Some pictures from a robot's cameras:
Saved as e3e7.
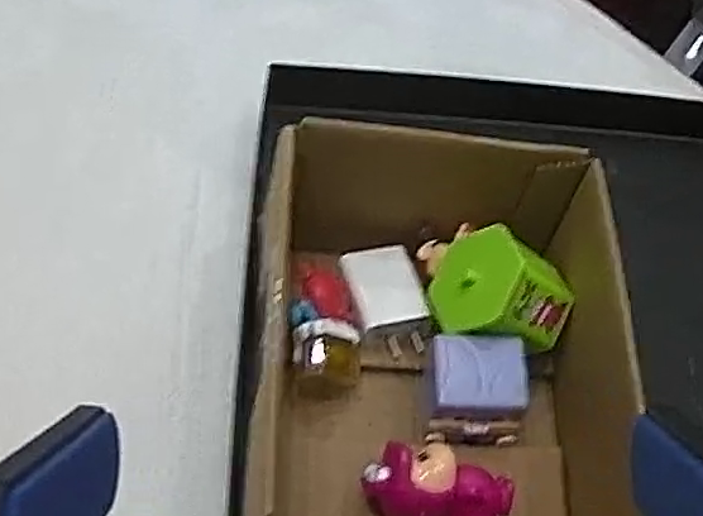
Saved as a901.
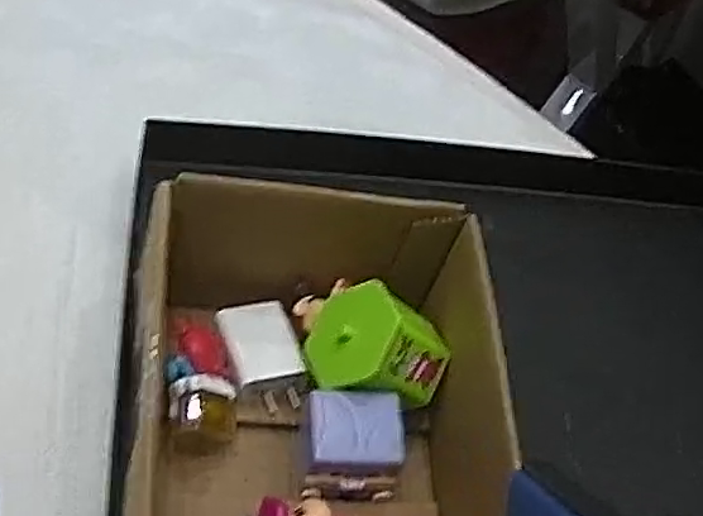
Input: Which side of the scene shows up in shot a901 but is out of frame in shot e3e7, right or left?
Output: right
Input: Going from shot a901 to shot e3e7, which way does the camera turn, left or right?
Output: left
